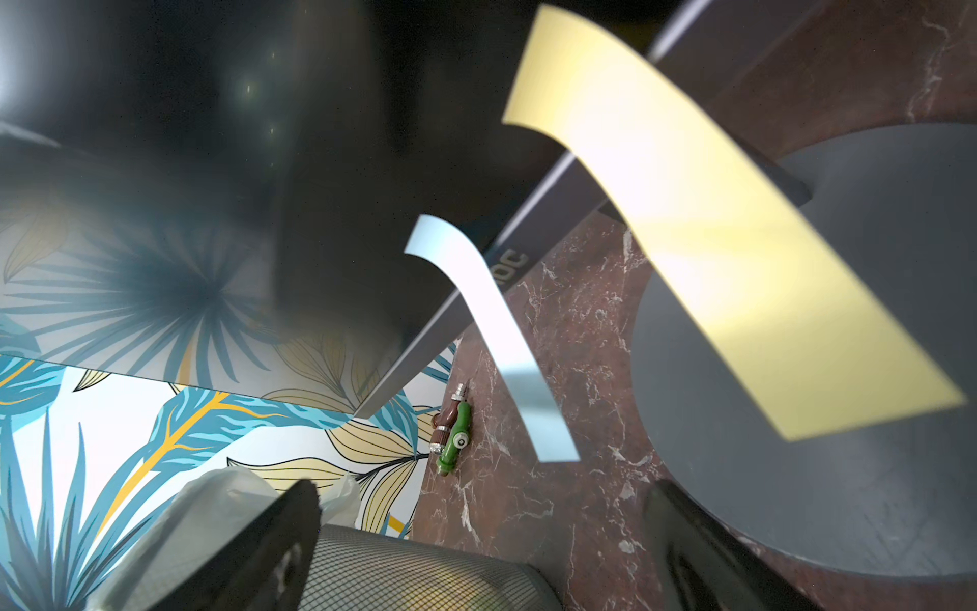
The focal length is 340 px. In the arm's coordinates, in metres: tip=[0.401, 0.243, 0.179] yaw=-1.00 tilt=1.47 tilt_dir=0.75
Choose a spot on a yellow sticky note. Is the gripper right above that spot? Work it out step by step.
Yellow sticky note: pixel (822, 357)
Where the gripper would land: (835, 589)
Gap right in the image: about 0.078 m (measured in the arm's xy plane; from this camera angle, the point appears left of the landing spot)
Gap up in the image: about -0.011 m (measured in the arm's xy plane; from this camera angle, the point appears above the landing spot)
Image right, in the arm's axes = (cos(yaw), sin(yaw)) = (cos(-1.00), sin(-1.00)) = (0.540, -0.841)
Image up, in the arm's axes = (-sin(yaw), cos(yaw)) = (0.841, 0.540)
Move = gap right * image right + gap up * image up = 0.078 * (0.540, -0.841) + (-0.011) * (0.841, 0.540) = (0.033, -0.072) m
New position = tip + move = (0.401, 0.243) + (0.033, -0.072) = (0.434, 0.171) m
Length of the move = sqrt(0.033^2 + (-0.072)^2) = 0.079 m
Lined up (within 0.02 m)? 0.079 >= 0.02, so no
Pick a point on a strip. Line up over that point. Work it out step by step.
Strip: pixel (435, 243)
Where the gripper would land: (835, 589)
Gap right in the image: about 0.036 m (measured in the arm's xy plane; from this camera angle, the point appears left of the landing spot)
Gap up in the image: about 0.046 m
Image right, in the arm's axes = (cos(yaw), sin(yaw)) = (cos(-1.00), sin(-1.00)) = (0.540, -0.841)
Image up, in the arm's axes = (-sin(yaw), cos(yaw)) = (0.841, 0.540)
Move = gap right * image right + gap up * image up = 0.036 * (0.540, -0.841) + 0.046 * (0.841, 0.540) = (0.058, -0.005) m
New position = tip + move = (0.401, 0.243) + (0.058, -0.005) = (0.459, 0.238) m
Length of the move = sqrt(0.058^2 + (-0.005)^2) = 0.058 m
Already lined up (within 0.02 m)? 0.058 >= 0.02, so no
